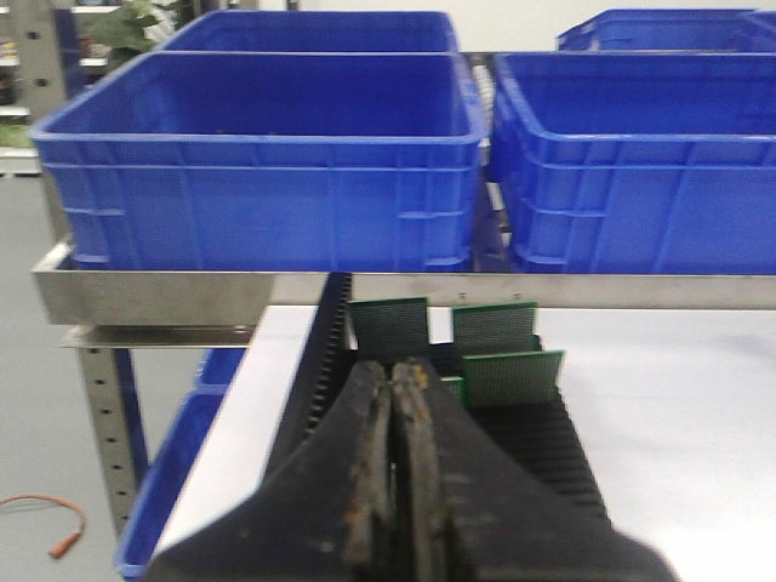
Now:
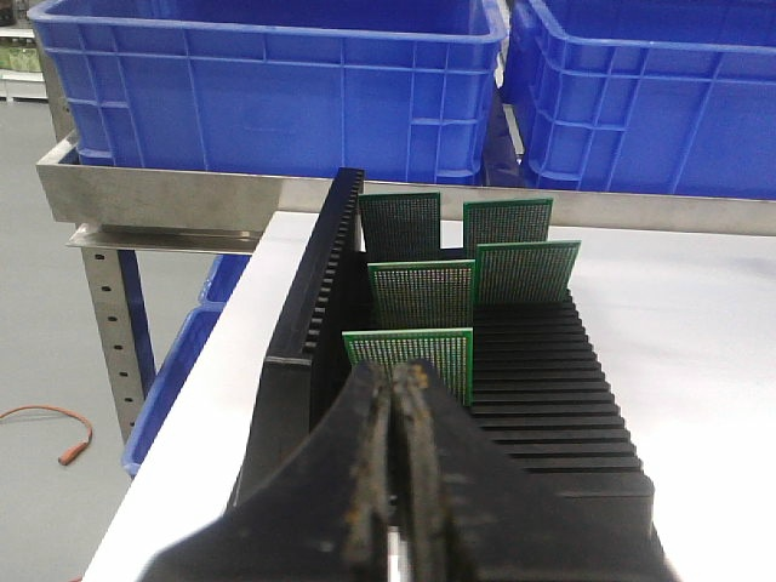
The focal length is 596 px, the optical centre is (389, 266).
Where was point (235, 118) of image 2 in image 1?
[228, 219]
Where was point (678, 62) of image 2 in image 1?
[651, 153]
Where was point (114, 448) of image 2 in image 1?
[106, 541]
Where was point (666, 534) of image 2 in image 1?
out of view
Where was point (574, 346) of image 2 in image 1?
[564, 452]
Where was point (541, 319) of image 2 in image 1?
[535, 421]
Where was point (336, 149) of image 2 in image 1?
[327, 244]
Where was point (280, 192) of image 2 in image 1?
[273, 287]
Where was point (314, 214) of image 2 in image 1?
[307, 307]
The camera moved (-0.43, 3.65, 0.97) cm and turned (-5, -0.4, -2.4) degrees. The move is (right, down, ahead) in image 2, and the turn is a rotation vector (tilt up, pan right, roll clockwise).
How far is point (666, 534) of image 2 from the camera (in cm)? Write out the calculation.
In image 1: out of view, so can't triangulate
Estimated depth ≈ 29.6 cm
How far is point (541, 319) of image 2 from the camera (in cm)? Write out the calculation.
In image 1: (535, 421)
Lens distortion: small
Without the rotation = (535, 421) rotated by (5, 0.4, 2.4) degrees = (531, 373)
Parallax in y = 373 - 319 = 54 px
Pixels from centre = 373 - 266 = 107 px
Depth = (focal length · move down - pixels from centre · move ahead) / parallax = (596 · 3.65 - 107 · 0.97) / 54 = (2175.4 - 103.79) / 54 = 2071.61 / 54 = 38.4 cm
